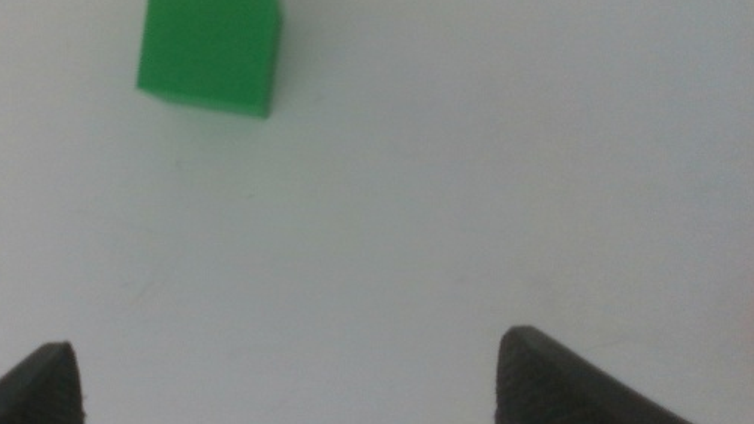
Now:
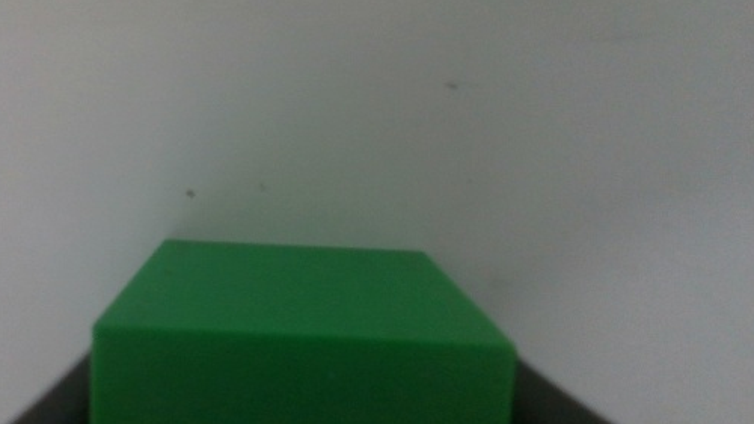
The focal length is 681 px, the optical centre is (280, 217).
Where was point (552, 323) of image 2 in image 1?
[333, 61]
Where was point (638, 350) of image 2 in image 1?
[369, 76]
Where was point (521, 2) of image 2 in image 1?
out of view
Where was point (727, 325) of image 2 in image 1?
[409, 68]
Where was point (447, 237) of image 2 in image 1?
[291, 18]
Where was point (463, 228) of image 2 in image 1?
[299, 15]
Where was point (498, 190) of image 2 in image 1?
[315, 0]
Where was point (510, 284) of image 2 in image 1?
[316, 41]
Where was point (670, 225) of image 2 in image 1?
[386, 22]
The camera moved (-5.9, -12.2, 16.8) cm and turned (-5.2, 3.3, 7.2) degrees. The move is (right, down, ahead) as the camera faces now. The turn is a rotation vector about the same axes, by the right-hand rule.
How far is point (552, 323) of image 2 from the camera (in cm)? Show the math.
In image 1: (333, 61)
Lens distortion: small
With the camera's turn undone = (333, 61) rotated by (5.2, -3.3, -7.2) degrees = (270, -8)
Disparity in y = -8 - 323 = -331 px
Pixels from centre = -8 - 217 = -225 px
Depth = (focal length * move down - pixels from centre * move ahead) / disparity = (681 * (-12.2) - (-225) * 16.8) / (-331) = (-8308.2 - (-3780)) / (-331) = -4528.2 / (-331) = 13.7 cm
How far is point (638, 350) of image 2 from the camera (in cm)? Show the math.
In image 1: (369, 76)
Lens distortion: small
With the camera's turn undone = (369, 76) rotated by (5.2, -3.3, -7.2) degrees = (308, 3)
Disparity in y = 3 - 350 = -347 px
Pixels from centre = 3 - 217 = -214 px
Depth = (focal length * move down - pixels from centre * move ahead) / disparity = (681 * (-12.2) - (-214) * 16.8) / (-347) = (-8308.2 - (-3595.2)) / (-347) = -4713 / (-347) = 13.6 cm
